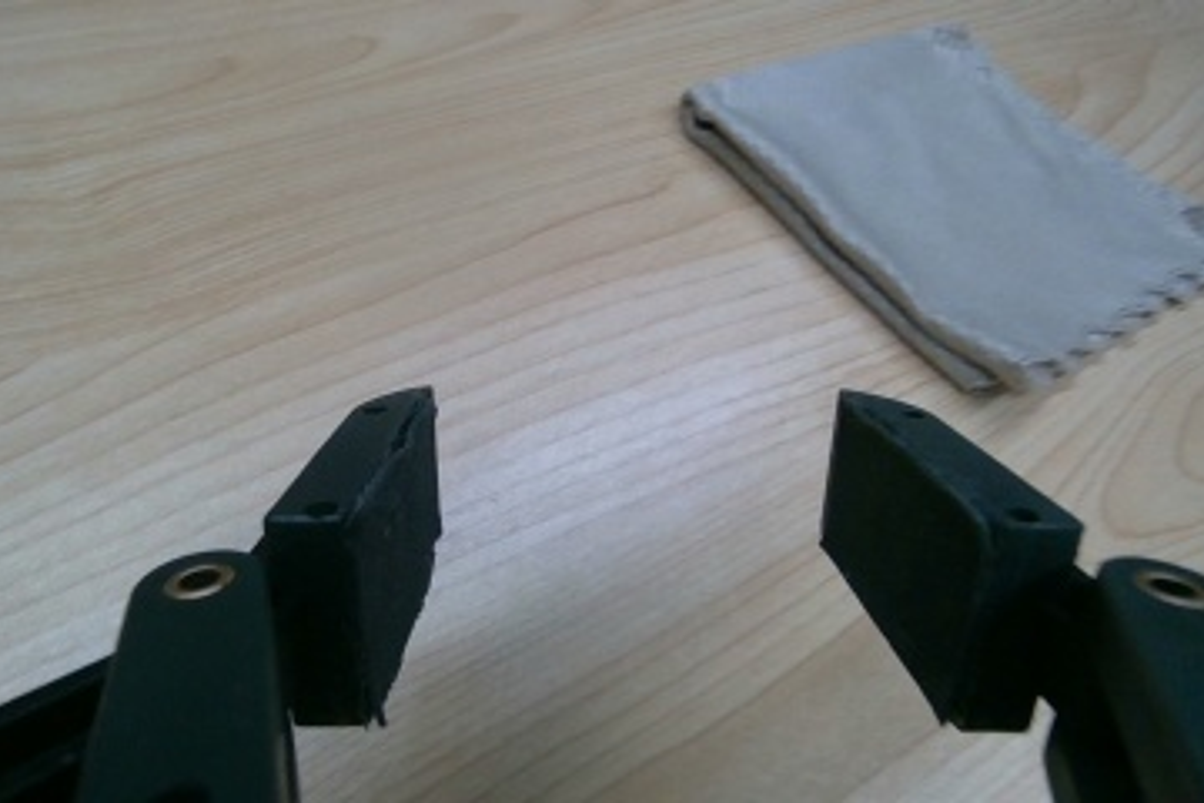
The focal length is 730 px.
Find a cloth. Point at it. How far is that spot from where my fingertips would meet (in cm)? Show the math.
Where the fingertips would meet: pixel (624, 450), depth ≈ 11.4 cm
Cloth: pixel (964, 192), depth ≈ 21.6 cm
Forward = object depth - fingertip depth = 21.6 - 11.4 = 10.2 cm
Right of the fingertips ≈ 11.1 cm
Down from the fingertips ≈ -7.0 cm
Total distance = √(forward² + right² + down²) = √(10.2² + 11.1² + (-7.0)²) = 16.6 cm
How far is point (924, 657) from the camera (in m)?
0.076
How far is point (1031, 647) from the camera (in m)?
0.069
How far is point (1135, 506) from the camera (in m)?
0.156
